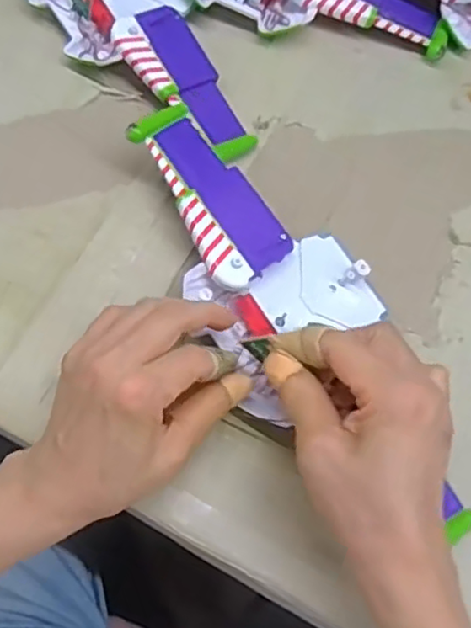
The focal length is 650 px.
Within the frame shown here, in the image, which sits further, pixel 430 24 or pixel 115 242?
pixel 430 24

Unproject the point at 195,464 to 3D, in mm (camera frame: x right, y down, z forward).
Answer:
(-23, 86, 367)

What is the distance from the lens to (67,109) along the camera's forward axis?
17.09 inches

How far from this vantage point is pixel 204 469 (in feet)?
1.208

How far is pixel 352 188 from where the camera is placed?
1.467 feet

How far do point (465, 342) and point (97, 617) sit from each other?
0.347 m

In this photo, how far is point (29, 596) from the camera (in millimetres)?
469

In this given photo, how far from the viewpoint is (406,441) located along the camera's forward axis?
11.47 inches

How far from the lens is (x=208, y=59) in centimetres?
45.2

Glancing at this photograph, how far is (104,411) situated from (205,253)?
0.396 feet

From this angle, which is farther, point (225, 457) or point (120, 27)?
point (120, 27)

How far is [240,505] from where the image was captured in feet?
1.202

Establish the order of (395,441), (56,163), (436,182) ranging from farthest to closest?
(436,182) → (56,163) → (395,441)

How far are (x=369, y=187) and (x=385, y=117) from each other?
61 mm

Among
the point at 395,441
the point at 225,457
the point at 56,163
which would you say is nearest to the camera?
the point at 395,441

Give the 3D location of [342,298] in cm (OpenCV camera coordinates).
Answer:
(6.3, -0.9, 39.8)

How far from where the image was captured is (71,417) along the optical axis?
31.2 cm

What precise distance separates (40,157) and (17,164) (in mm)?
16

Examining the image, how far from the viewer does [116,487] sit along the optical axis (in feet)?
1.020

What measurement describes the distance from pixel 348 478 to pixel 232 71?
29.8 centimetres

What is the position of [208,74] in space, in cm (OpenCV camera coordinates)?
(-2.0, -16.6, 44.8)

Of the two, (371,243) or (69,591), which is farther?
(69,591)

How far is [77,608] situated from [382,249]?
1.158ft
